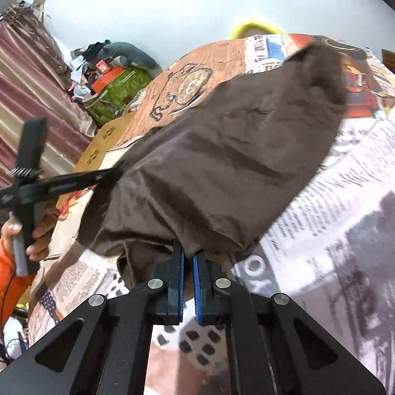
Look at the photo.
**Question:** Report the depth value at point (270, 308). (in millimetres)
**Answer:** Looks like 63 mm.

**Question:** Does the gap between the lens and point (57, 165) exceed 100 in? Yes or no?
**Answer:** No.

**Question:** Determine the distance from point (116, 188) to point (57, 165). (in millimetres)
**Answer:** It's about 1582 mm.

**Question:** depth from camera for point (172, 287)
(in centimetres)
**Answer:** It's about 7.8 cm away.

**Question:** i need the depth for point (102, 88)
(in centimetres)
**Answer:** About 116.0 cm from the camera.

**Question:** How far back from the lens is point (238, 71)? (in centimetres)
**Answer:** Depth: 36.6 cm.

